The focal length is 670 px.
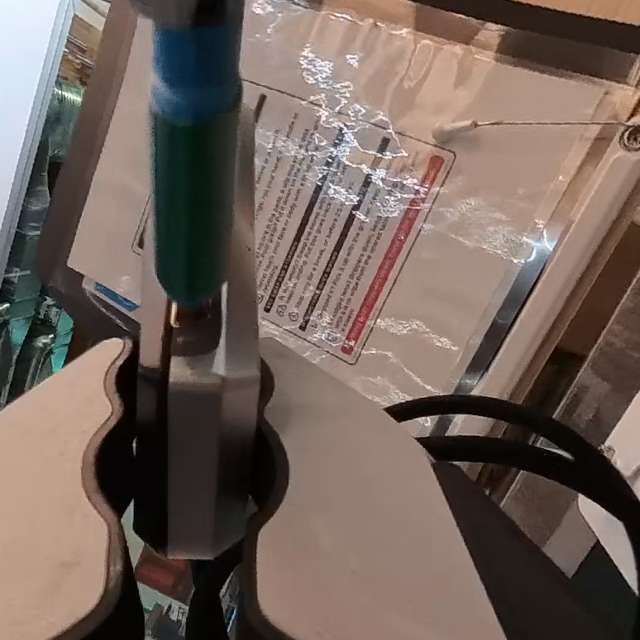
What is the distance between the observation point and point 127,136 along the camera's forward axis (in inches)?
18.02

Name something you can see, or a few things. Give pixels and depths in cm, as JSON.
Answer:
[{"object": "black HDMI switch", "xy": [202, 459], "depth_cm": 9.3}]

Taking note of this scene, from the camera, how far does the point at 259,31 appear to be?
1.377ft

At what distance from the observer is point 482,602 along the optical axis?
0.248 ft

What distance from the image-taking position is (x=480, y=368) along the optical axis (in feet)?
1.219

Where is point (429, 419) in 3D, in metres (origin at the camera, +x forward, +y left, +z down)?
(0.377, -0.055, 0.058)

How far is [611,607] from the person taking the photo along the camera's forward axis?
1.405ft

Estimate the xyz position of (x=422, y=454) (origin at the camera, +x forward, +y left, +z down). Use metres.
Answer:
(0.099, -0.013, 0.020)

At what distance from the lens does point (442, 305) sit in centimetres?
38.1

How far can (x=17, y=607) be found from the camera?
6.5 cm

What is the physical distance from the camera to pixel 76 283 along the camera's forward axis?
0.479 meters
